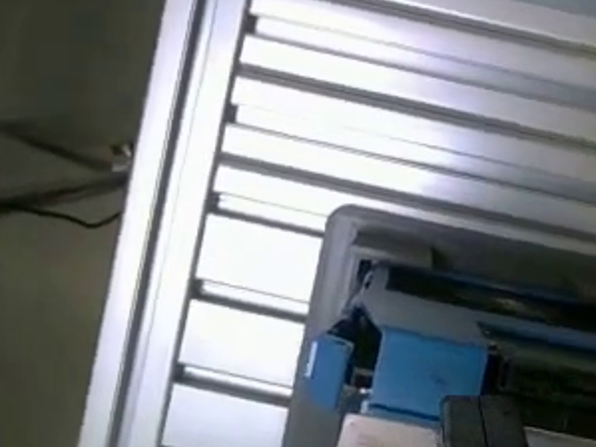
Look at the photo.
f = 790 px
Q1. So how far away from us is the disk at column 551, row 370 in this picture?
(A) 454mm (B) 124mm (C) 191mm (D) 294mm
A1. C

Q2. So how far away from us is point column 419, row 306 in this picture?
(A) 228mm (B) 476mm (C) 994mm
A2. A

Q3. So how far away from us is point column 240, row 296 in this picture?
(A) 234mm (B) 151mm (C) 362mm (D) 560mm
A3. C

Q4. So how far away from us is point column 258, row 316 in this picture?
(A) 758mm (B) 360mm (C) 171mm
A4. B

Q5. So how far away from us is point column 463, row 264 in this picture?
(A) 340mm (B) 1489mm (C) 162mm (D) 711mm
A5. A

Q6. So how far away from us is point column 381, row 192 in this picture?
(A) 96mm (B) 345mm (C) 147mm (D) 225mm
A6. B

